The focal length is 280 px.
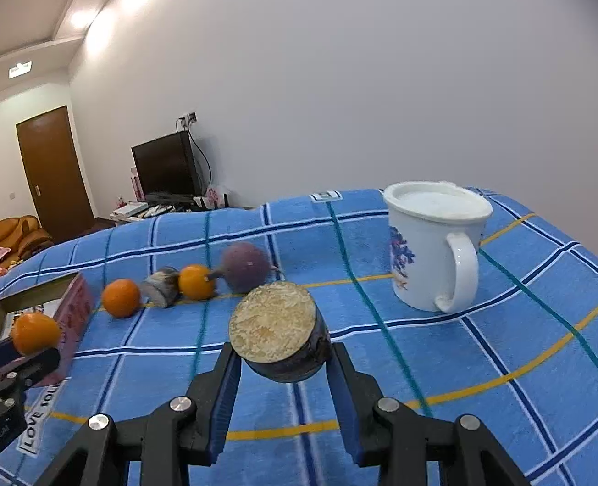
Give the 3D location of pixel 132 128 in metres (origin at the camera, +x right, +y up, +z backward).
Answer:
(-1.481, 1.105, -2.107)

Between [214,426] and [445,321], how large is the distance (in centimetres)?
21.5

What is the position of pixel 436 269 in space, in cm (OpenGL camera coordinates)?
(11.2, -1.9, -21.0)

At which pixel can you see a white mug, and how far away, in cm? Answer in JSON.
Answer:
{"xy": [434, 250], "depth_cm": 20.2}

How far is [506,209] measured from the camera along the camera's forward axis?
0.968 ft

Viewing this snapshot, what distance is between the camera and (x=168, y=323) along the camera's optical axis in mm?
248

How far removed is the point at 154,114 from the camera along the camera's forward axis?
72.95 inches

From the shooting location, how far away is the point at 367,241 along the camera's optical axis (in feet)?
1.035

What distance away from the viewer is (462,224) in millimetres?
185

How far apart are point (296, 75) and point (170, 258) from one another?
1.198m

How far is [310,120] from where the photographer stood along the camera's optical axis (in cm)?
125.2

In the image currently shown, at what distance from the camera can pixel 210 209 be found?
62.61 inches

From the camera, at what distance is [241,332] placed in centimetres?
10.5

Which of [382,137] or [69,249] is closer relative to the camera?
[69,249]

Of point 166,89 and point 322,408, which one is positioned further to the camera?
point 166,89

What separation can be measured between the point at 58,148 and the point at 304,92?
400.5 centimetres

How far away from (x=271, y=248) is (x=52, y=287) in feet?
1.018

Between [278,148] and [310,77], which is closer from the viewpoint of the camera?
[310,77]
